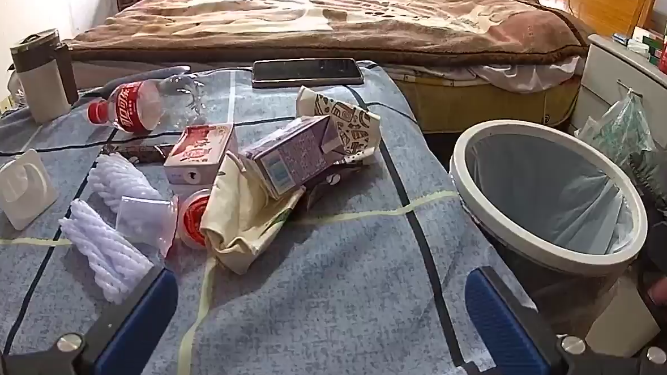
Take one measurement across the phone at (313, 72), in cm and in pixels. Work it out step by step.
True size: about 16.0 cm
Edges: (253, 74), (360, 71)
Apparent size = sqrt((360 - 253)^2 + (74 - 71)^2) = 107 px
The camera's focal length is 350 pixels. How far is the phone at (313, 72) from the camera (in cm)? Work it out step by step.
Distance = focal length * true size / apparent size = 350 * 16.0 / 107 = 52.3 cm
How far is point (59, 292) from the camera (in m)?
0.20
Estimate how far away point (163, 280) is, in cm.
9.4
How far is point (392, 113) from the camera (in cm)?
39.3
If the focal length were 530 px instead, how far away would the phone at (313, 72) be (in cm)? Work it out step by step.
Distance = focal length * true size / apparent size = 530 * 16.0 / 107 = 79.3 cm
